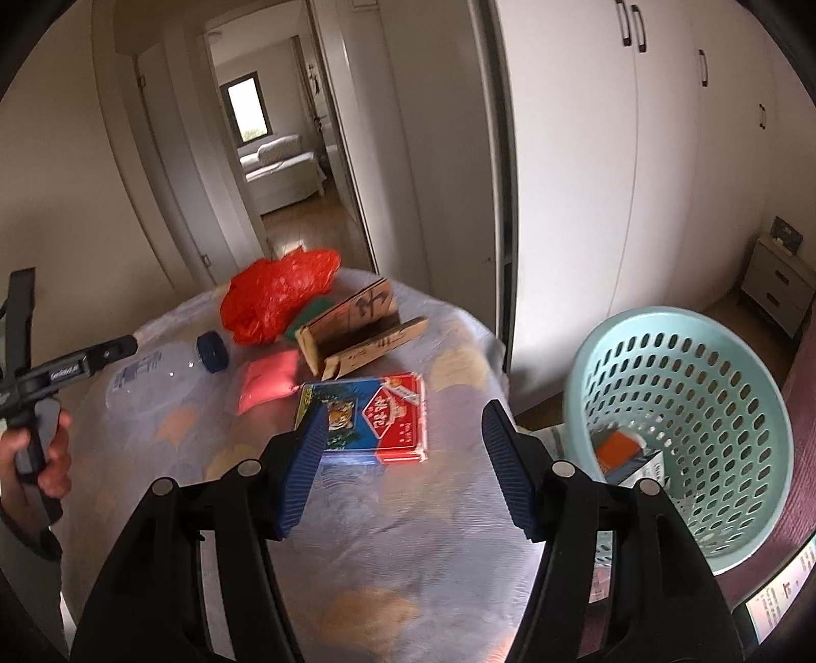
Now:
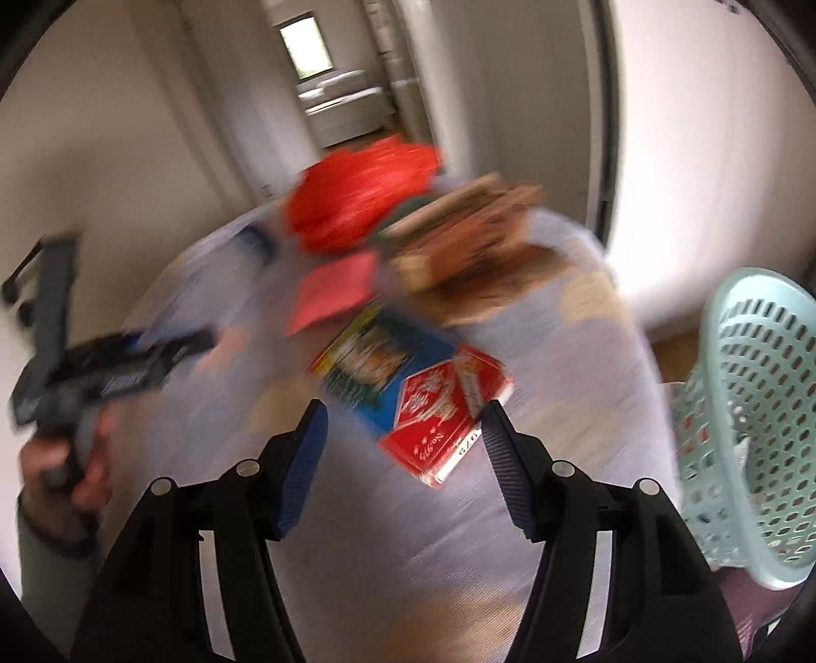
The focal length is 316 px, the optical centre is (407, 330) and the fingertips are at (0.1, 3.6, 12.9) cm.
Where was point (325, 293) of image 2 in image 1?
[257, 382]
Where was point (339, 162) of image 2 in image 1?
[261, 270]
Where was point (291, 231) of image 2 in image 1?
[225, 329]
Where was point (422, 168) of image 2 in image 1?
[325, 272]
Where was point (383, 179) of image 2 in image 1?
[296, 284]
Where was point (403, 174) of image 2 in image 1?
[311, 278]
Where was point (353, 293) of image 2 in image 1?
[284, 380]
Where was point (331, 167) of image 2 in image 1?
[254, 274]
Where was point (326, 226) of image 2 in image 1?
[253, 324]
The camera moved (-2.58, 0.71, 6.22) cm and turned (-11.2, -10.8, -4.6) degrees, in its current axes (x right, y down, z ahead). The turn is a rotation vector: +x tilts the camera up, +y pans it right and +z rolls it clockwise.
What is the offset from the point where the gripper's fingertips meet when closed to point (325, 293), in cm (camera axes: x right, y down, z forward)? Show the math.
Same point in image 1: (257, 382)
Lens distortion: too large to triangulate
Depth ≈ 18.4 cm
Right of the camera = (x - centre x) * depth / focal length = (325 - 407) * 18.4 / 316 = -4.8 cm
Down from the camera = (y - centre y) * depth / focal length = (293 - 330) * 18.4 / 316 = -2.2 cm
From the fingertips = (right, down, depth) - fingertips = (-4.8, -2.2, 18.4) - (0.1, 3.6, 12.9) = (-4.9, -5.8, 5.5) cm
Between the fingers? no
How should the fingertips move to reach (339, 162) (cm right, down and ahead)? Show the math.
Same point in image 1: (261, 270)
Lens distortion: too large to triangulate
Depth ≈ 19.8 cm
Right of the camera ≈ -4.8 cm
Down from the camera ≈ -11.9 cm
From the fingertips = (right, down, depth) - fingertips = (-4.8, -11.9, 19.8) - (0.1, 3.6, 12.9) = (-4.9, -15.5, 6.9) cm
Between the fingers? no
